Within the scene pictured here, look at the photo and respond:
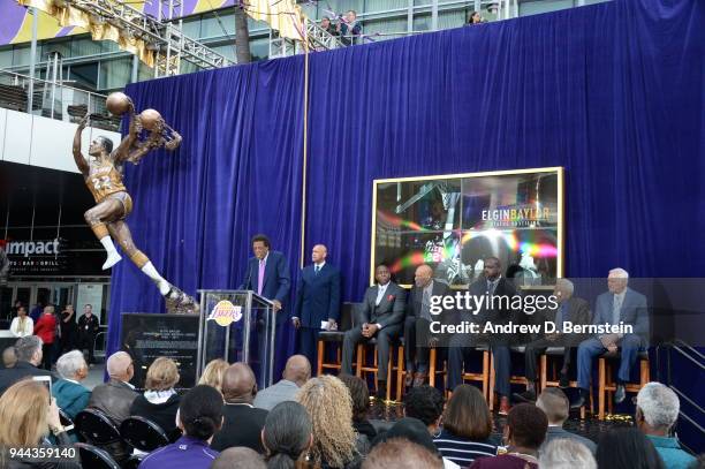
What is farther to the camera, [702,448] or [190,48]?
[190,48]

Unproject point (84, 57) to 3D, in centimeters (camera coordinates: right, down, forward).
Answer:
(-619, -410, 1720)

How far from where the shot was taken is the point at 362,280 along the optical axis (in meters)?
8.13

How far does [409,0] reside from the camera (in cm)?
1266

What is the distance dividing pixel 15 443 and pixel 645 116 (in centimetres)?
598

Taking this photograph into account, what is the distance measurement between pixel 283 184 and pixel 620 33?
4019 millimetres

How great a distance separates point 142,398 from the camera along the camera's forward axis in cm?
394

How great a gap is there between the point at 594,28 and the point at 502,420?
3.80m

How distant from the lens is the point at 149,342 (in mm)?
7930

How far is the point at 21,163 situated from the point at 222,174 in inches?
142

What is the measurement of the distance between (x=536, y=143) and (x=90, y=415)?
5.12 metres

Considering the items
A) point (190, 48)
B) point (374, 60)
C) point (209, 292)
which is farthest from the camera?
point (190, 48)

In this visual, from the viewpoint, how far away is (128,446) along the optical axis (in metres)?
3.76

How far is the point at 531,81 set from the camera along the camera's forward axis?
24.4ft

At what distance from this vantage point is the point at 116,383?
4199 mm

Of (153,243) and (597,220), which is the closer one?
(597,220)

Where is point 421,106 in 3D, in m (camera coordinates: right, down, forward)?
(0.74, -1.38, 8.03)

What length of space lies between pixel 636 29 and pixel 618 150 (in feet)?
3.77

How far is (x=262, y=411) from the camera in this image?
328cm

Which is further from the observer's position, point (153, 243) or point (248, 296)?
point (153, 243)

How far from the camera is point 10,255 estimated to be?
1695 centimetres

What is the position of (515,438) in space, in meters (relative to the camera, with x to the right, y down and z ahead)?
(0.62, 0.77, 2.83)

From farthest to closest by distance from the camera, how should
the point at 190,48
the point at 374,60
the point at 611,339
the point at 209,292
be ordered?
the point at 190,48
the point at 374,60
the point at 209,292
the point at 611,339
